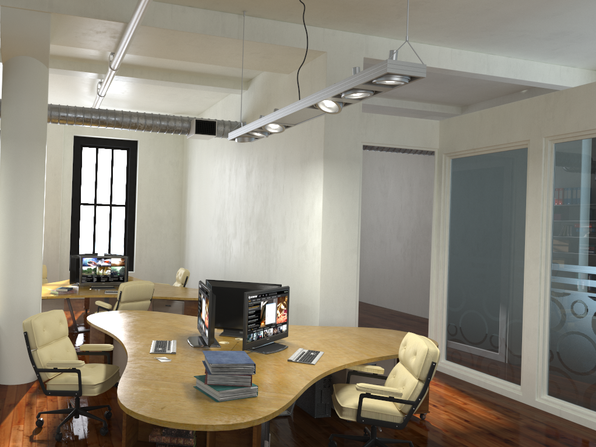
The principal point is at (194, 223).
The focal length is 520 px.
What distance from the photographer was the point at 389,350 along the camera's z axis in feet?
16.0

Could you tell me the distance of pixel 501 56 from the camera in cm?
742

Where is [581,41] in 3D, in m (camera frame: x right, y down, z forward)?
(5.06, -2.39, 6.76)

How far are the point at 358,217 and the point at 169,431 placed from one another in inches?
175

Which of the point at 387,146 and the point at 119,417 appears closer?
the point at 119,417

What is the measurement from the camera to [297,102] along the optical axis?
4472 millimetres

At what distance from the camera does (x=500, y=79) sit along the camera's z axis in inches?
297

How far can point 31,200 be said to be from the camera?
588 cm

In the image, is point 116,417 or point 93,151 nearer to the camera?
point 116,417

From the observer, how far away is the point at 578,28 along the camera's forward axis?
635cm

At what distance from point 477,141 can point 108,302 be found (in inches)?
260

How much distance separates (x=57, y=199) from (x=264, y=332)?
27.8ft

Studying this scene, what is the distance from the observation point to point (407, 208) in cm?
1198

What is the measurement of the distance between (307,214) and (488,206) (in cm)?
219

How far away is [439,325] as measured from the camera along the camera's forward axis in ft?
23.0

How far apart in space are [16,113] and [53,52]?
2.51 m

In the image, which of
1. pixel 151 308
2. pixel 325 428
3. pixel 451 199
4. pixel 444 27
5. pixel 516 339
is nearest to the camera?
pixel 325 428

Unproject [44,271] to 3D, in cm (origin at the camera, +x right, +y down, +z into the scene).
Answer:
(-291, 93, 997)

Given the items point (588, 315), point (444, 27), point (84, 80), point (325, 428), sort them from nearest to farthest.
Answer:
point (325, 428) < point (588, 315) < point (444, 27) < point (84, 80)

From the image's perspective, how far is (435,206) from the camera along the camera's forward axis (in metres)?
7.12

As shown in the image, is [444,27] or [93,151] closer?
[444,27]

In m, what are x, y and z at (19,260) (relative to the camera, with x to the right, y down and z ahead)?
(-1.98, 0.42, 5.83)

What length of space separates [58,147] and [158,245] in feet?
11.2
